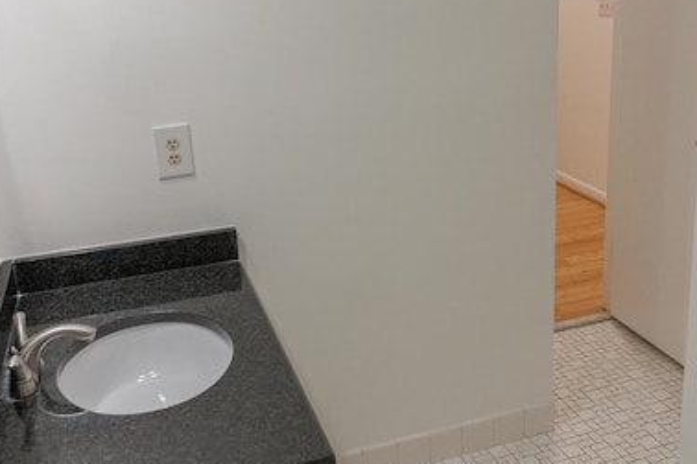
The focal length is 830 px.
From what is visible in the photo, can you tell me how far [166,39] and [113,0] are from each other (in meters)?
0.14

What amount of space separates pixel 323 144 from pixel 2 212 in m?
0.78

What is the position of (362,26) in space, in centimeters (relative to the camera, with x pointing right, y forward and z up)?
(4, 209, 53)

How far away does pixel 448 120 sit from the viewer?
2.24 meters

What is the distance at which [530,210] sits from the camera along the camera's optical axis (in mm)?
2409

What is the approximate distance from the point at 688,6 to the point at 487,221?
3.35 ft

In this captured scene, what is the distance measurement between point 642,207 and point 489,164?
99 cm

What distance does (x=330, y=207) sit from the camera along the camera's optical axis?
221cm

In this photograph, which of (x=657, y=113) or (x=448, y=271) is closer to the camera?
(x=448, y=271)

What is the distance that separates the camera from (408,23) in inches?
83.7

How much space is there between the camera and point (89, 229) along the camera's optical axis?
1.99 meters

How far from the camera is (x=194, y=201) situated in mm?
2062

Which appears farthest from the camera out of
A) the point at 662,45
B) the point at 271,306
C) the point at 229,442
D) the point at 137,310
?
the point at 662,45

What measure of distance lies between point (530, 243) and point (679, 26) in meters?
0.93

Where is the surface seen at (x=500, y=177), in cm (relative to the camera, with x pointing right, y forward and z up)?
(44, 235, 16)

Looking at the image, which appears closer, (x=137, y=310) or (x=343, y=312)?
(x=137, y=310)

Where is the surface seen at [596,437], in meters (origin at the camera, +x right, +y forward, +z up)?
(0.79, 2.62, -0.65)

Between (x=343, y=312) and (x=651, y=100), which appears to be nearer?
(x=343, y=312)

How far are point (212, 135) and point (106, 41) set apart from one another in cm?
33

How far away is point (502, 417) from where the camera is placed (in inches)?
102

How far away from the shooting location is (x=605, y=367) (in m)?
3.02

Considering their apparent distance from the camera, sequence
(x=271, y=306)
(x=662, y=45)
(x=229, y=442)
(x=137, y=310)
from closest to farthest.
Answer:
1. (x=229, y=442)
2. (x=137, y=310)
3. (x=271, y=306)
4. (x=662, y=45)

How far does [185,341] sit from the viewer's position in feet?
5.81
